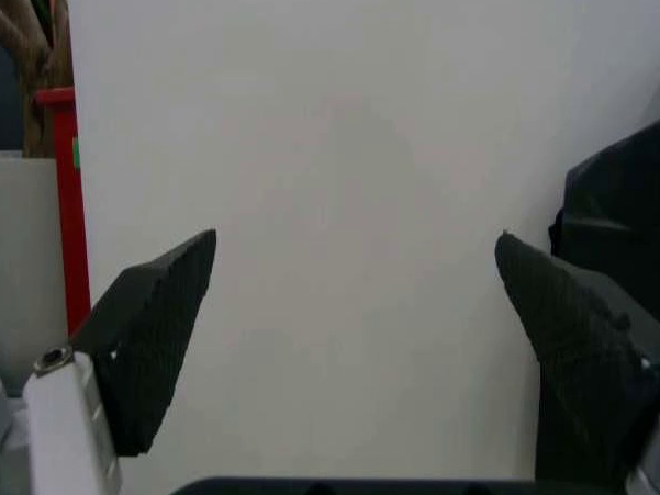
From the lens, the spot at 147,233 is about 0.473m away.
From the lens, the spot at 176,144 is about 0.455m away.
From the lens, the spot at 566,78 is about 0.419m away.
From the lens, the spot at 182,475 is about 0.521m away.
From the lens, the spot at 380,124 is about 0.438m away.
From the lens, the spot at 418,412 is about 0.485m away.
